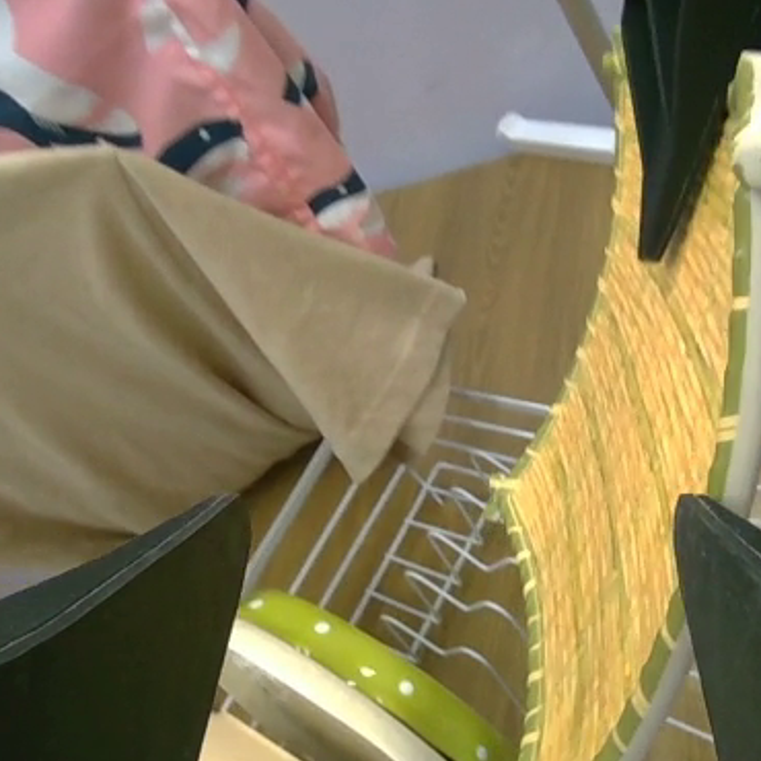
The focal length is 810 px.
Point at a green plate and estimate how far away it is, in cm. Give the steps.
Pixel: (325, 638)
Opposite edges: (374, 701), (404, 659)
Apparent span = sqrt((404 - 374)**2 + (701 - 659)**2) = 52 px
Physical span ~ 2.3 cm
Distance from the camera = focal length * physical span / apparent span = 810 * 2.3 / 52 = 35.8 cm
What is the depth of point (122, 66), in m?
0.366
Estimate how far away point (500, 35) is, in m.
0.805
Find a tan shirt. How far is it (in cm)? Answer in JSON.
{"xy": [83, 342], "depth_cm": 44.6}
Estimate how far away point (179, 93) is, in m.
0.365
